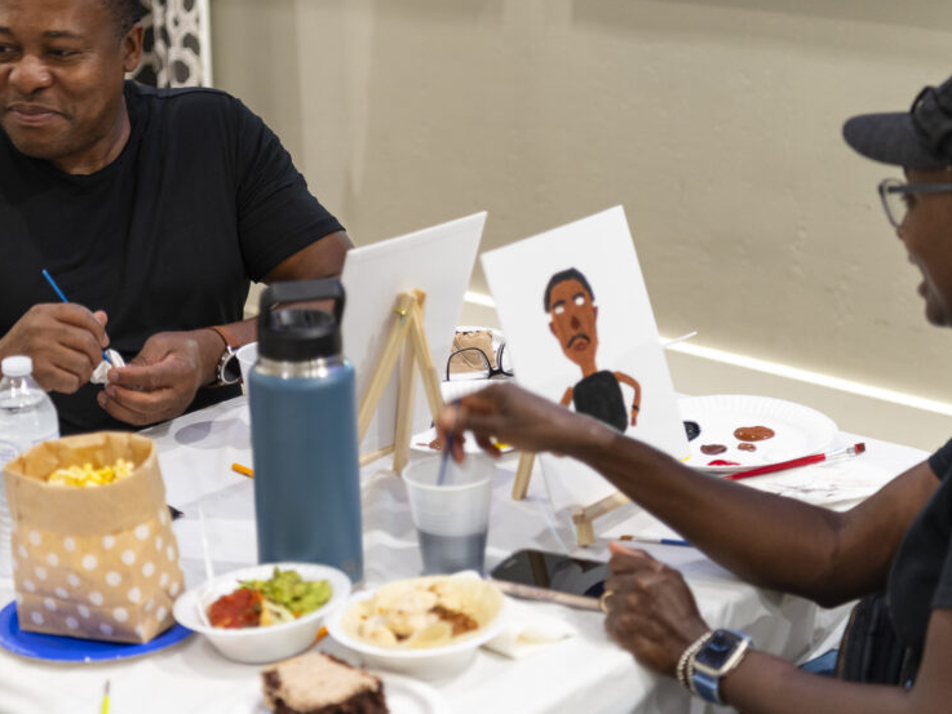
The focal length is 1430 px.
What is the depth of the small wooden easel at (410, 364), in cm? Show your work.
Edges: (423, 291), (361, 465)
Physical size: about 22.3 cm
Size in pixels = sqrt((423 - 361)^2 + (465 - 291)^2) = 185 px
Distance = focal length * physical size / size in pixels = 1430 * 22.3 / 185 = 172.4 cm
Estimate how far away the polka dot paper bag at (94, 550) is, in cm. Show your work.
Edges: (99, 432), (99, 641)
Physical size: about 19.6 cm
Size in pixels = 641 - 432 = 209 px
Distance = focal length * physical size / size in pixels = 1430 * 19.6 / 209 = 134.1 cm
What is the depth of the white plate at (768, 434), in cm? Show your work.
Edges: (686, 434), (838, 428)
Physical size: about 20.3 cm
Size in pixels = sqrt((838 - 686)^2 + (434 - 428)^2) = 152 px
Distance = focal length * physical size / size in pixels = 1430 * 20.3 / 152 = 191.0 cm
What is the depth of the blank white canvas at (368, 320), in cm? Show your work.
Edges: (427, 228), (362, 455)
Physical size: about 28.5 cm
Size in pixels = sqrt((427 - 362)^2 + (455 - 228)^2) = 236 px
Distance = focal length * physical size / size in pixels = 1430 * 28.5 / 236 = 172.7 cm
